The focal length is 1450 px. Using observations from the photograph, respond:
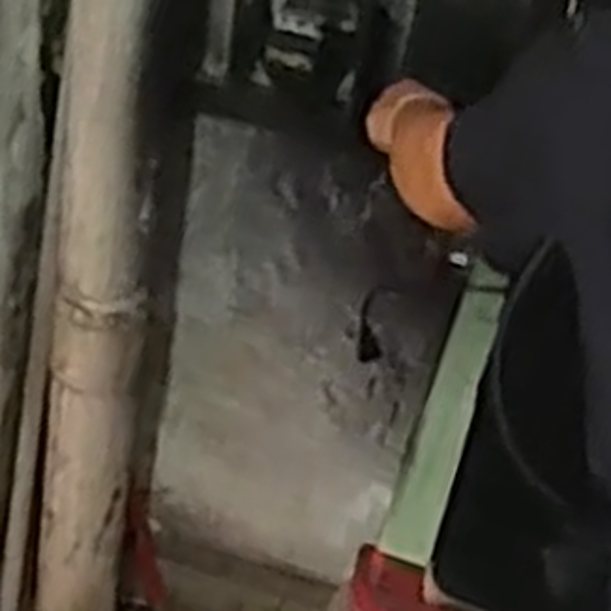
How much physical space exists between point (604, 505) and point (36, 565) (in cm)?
112.1

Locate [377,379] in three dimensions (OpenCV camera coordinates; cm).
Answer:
(8.6, 8.9, 175.6)

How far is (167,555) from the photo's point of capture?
1.999m

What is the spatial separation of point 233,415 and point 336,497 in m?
0.186

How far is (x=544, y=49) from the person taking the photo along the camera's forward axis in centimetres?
94.7

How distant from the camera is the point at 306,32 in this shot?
1499 mm

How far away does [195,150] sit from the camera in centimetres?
162.7

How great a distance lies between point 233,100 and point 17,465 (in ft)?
1.875

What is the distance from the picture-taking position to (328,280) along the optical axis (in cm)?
168.0

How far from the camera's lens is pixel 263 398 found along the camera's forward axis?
1847 mm

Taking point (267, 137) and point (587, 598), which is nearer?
point (587, 598)

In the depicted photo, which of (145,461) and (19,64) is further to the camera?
(145,461)

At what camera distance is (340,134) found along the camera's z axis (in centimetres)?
154.2

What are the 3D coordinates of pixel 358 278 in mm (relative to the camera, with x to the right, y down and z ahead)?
(60, -31, 1660)

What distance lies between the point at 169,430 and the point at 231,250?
0.299m

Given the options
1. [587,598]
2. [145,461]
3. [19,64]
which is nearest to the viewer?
[587,598]

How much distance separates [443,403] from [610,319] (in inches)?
14.61

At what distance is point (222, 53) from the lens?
1.535 meters

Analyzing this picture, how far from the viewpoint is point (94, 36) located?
1.433 m

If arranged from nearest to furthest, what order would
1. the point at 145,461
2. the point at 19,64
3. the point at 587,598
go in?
the point at 587,598 → the point at 19,64 → the point at 145,461

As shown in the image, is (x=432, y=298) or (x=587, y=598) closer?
(x=587, y=598)

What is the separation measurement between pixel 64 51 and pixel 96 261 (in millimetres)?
236

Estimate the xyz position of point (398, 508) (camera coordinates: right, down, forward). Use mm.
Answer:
(77, 171, 1231)
